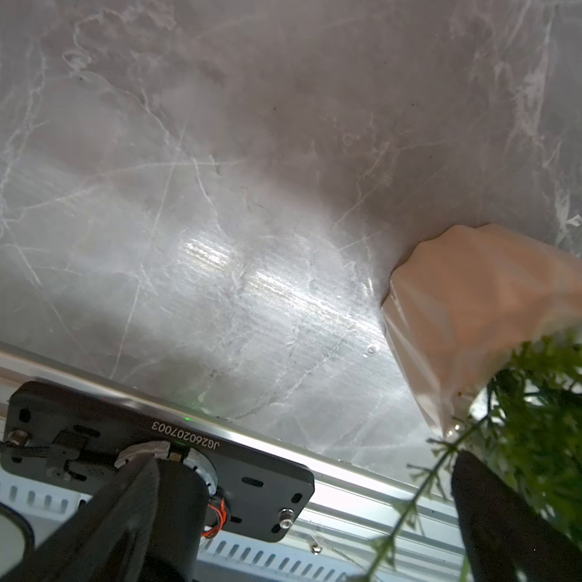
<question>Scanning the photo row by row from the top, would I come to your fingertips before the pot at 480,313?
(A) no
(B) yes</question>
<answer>A</answer>
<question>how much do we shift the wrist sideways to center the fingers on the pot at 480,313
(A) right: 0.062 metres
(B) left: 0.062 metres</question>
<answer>A</answer>
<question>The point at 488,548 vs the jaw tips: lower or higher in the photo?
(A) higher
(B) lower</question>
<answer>B</answer>
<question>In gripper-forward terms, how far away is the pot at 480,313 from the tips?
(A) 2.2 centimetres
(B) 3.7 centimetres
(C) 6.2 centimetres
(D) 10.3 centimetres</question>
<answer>B</answer>
